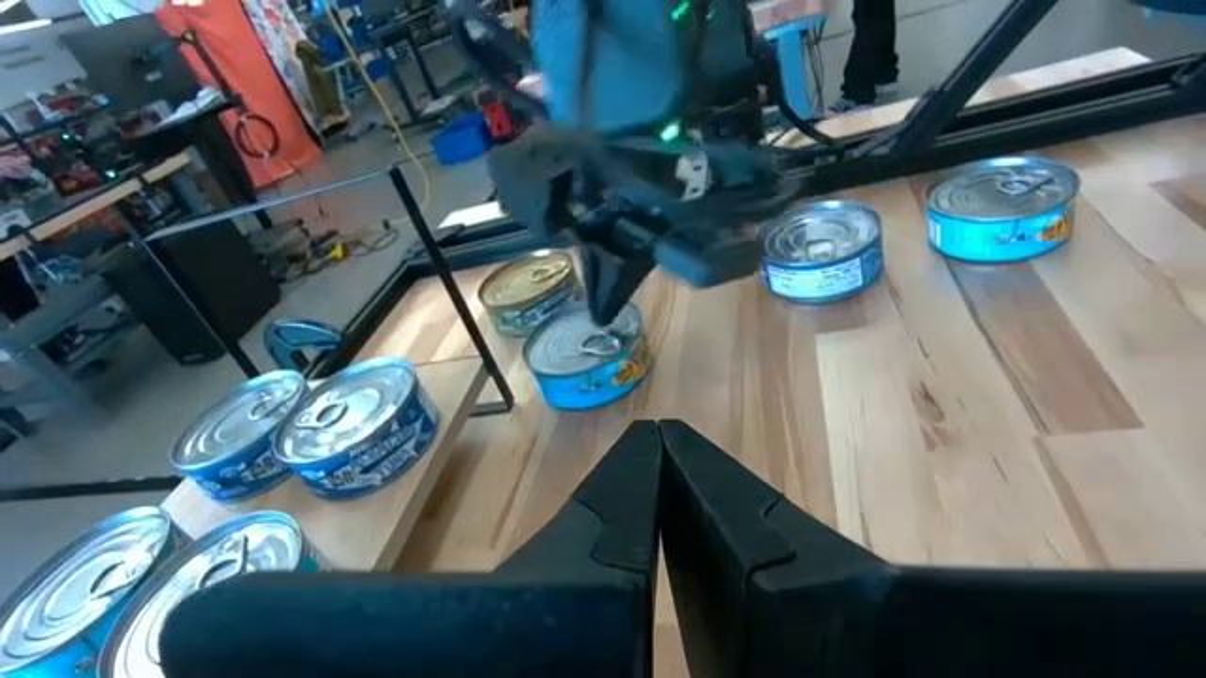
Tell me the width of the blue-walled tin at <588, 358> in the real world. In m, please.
I'd estimate 0.077m.
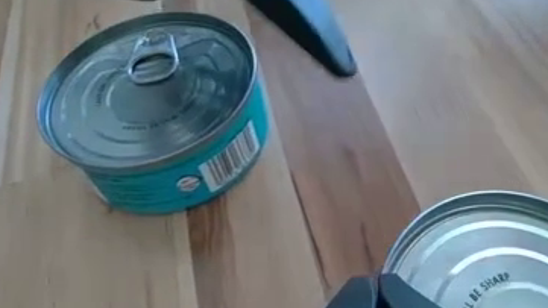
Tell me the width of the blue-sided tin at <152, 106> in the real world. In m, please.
I'd estimate 0.080m.
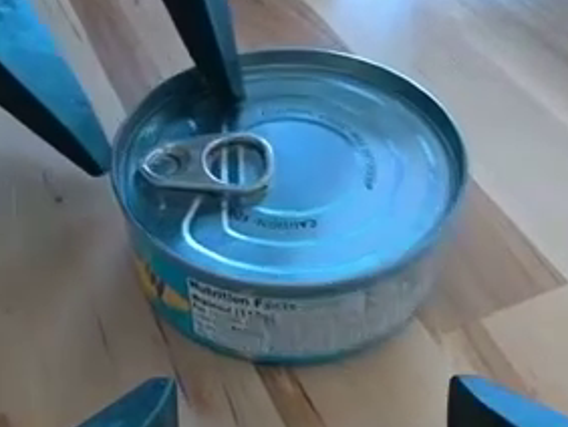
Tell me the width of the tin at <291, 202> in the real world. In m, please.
I'd estimate 0.082m.
